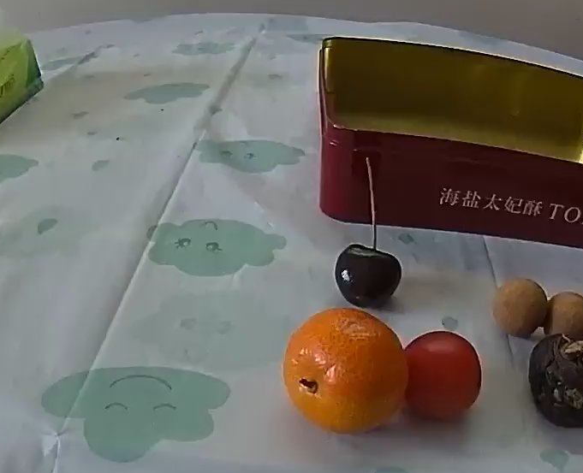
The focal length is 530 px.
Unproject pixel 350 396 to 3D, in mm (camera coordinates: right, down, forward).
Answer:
(18, 48, 154)

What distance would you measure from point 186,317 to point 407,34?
482 millimetres

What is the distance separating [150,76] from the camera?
0.459 m

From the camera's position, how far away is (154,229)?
0.873 feet

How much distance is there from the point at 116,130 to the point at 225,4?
471 millimetres

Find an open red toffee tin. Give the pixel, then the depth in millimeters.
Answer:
(511, 204), 255 millimeters

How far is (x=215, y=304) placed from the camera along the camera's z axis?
0.732 ft

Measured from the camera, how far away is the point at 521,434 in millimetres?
172

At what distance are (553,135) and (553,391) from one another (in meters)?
0.280

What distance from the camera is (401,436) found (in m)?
0.171

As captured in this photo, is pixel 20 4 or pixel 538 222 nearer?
pixel 538 222

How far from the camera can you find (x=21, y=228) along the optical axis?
0.892 feet

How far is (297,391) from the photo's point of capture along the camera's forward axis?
0.163 meters

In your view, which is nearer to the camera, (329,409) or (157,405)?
(329,409)

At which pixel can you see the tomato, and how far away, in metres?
(443, 375), 0.169 metres

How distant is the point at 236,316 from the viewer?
8.55 inches

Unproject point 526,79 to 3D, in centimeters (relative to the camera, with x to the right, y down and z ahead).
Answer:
(18.7, -13.7, 38.5)

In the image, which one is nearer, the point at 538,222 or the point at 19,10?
the point at 538,222

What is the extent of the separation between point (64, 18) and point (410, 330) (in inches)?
31.97
